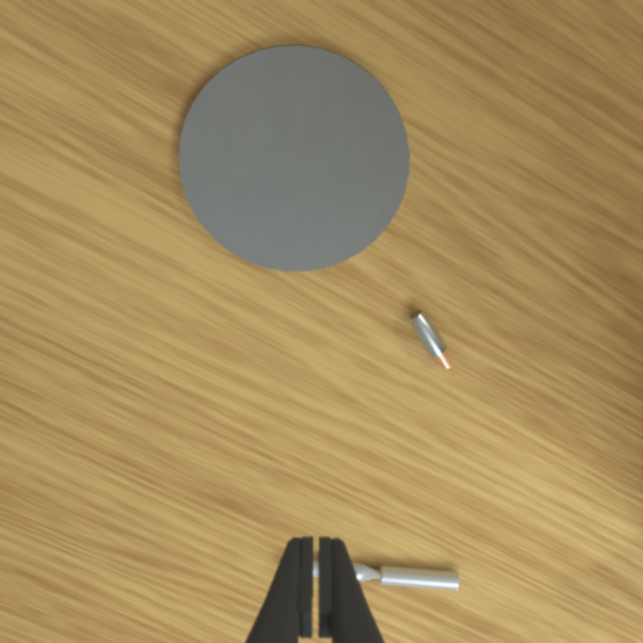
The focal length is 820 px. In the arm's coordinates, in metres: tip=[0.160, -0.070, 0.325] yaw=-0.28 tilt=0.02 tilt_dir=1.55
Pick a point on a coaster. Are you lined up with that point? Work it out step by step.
Coaster: at (294, 157)
Where the gripper would land: (323, 139)
Gap right in the image ≈ -0.012 m
Gap up in the image ≈ -0.008 m
Image right, in the arm's axes = (cos(yaw), sin(yaw)) = (cos(-0.28), sin(-0.28)) = (0.961, -0.276)
Image up, in the arm's axes = (-sin(yaw), cos(yaw)) = (0.276, 0.961)
Move = gap right × image right + gap up × image up = -0.012 × (0.961, -0.276) + (-0.008) × (0.276, 0.961) = (-0.014, -0.004) m
Target = tip + move = (0.160, -0.070) + (-0.014, -0.004) = (0.146, -0.074) m
Distance to move = √((-0.014)² + (-0.004)²) = 0.015 m
Lined up (within 0.02 m)? 0.015 < 0.02, so yes
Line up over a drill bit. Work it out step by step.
Drill bit: at (406, 576)
Where the gripper would land: (323, 139)
Gap right in the image ≈ 0.052 m
Gap up in the image ≈ -0.252 m
Image right, in the arm's axes = (cos(yaw), sin(yaw)) = (cos(-0.28), sin(-0.28)) = (0.961, -0.276)
Image up, in the arm's axes = (-sin(yaw), cos(yaw)) = (0.276, 0.961)
Move = gap right × image right + gap up × image up = 0.052 × (0.961, -0.276) + (-0.252) × (0.276, 0.961) = (-0.020, -0.257) m
Target = tip + move = (0.160, -0.070) + (-0.020, -0.257) = (0.140, -0.327) m
Distance to move = √((-0.020)² + (-0.257)²) = 0.258 m
Lined up before the move (within 0.02 m)? 0.258 ≥ 0.02, so no
